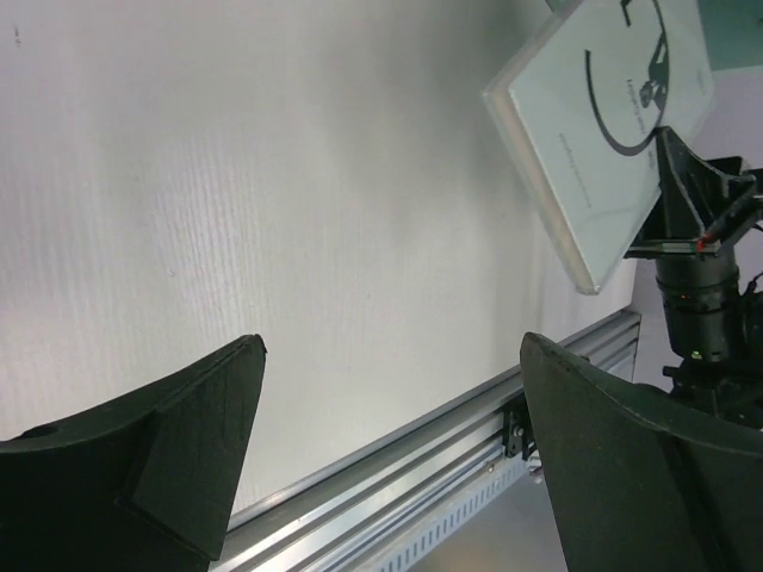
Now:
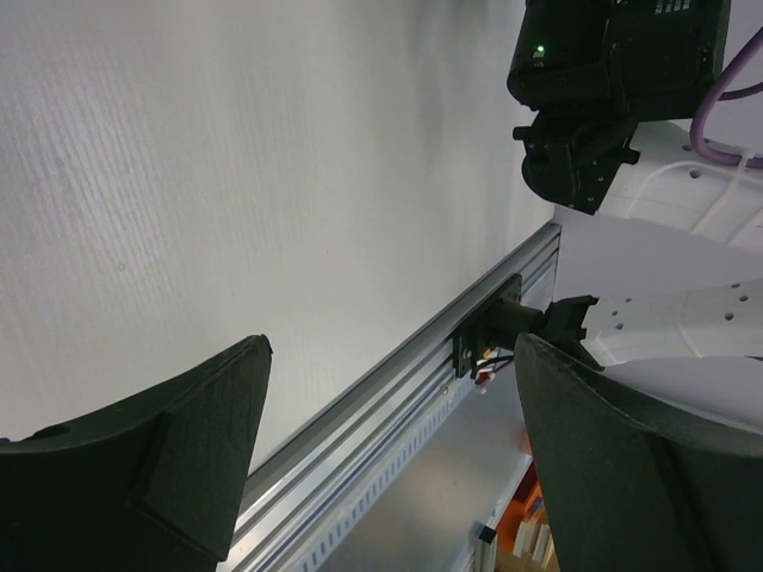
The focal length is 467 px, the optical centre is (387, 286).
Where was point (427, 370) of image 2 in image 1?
[471, 440]
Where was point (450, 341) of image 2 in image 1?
[500, 415]
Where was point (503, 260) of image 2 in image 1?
[569, 341]
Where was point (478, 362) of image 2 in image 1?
[530, 445]
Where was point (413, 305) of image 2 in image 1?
[459, 369]
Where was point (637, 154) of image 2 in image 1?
moved
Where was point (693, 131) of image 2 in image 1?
moved
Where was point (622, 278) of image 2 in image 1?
hidden
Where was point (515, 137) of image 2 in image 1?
moved
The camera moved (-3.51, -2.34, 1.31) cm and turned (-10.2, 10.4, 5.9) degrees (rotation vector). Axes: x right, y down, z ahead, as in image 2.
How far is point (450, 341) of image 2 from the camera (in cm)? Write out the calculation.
Same point in image 1: (500, 415)
Lens distortion: small
With the camera's turn undone = (500, 415) rotated by (10.2, -10.4, -5.9) degrees = (419, 319)
Disparity in x = 419 − 450 = -31 px
Pixels from centre = 419 − 387 = 32 px
Depth = (focal length × move right − pixels from centre × move ahead) / disparity = (467 × (-3.51) − 32 × 1.31) / (-31) = (-1639.17 − 41.92) / (-31) = -1681.09 / (-31) = 54.2 cm
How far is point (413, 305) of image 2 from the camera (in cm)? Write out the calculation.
Same point in image 1: (459, 369)
Lens distortion: small
With the camera's turn undone = (459, 369) rotated by (10.2, -10.4, -5.9) degrees = (377, 281)
Disparity in x = 377 − 413 = -36 px
Pixels from centre = 377 − 387 = -10 px
Depth = (focal length × move right − pixels from centre × move ahead) / disparity = (467 × (-3.51) − (-10) × 1.31) / (-36) = (-1639.17 − (-13.1)) / (-36) = -1626.07 / (-36) = 45.2 cm
